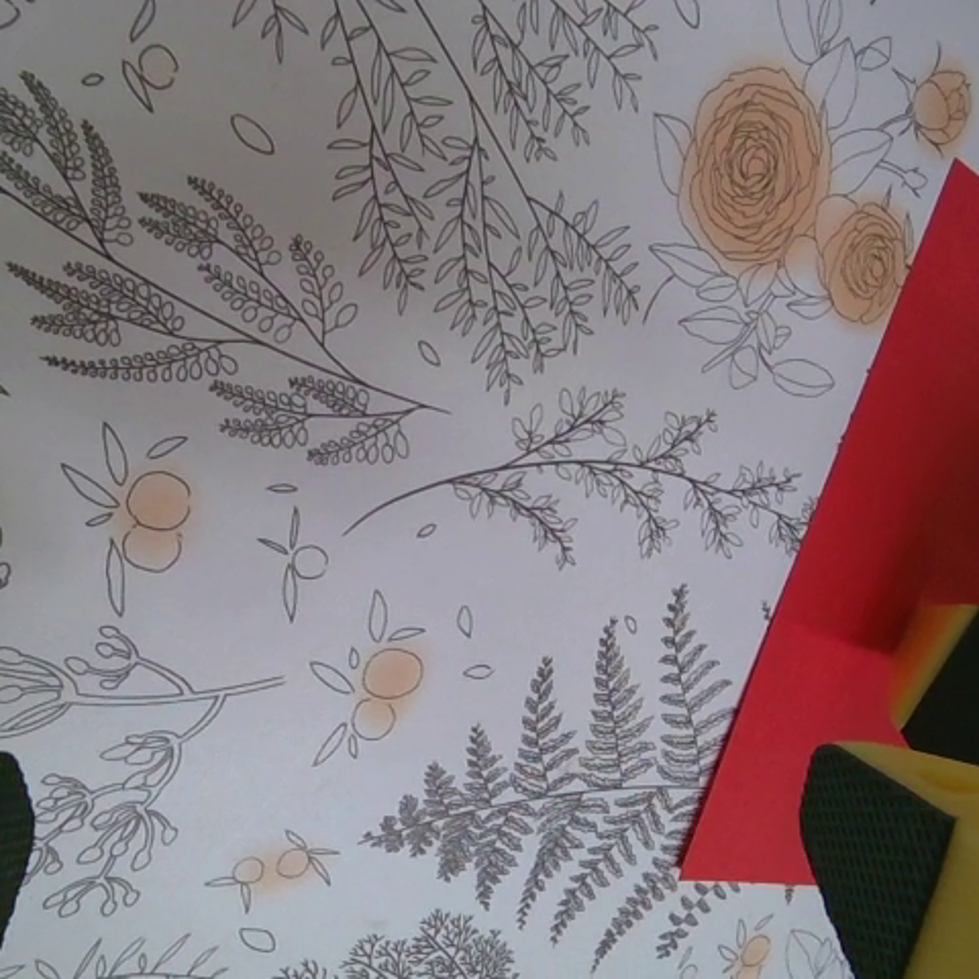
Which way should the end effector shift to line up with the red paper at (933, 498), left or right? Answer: Right.
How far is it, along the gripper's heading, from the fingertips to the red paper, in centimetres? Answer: 12.2 cm.
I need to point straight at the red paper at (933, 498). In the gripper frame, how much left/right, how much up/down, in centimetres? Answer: Right 14.2 cm / down 2.3 cm.
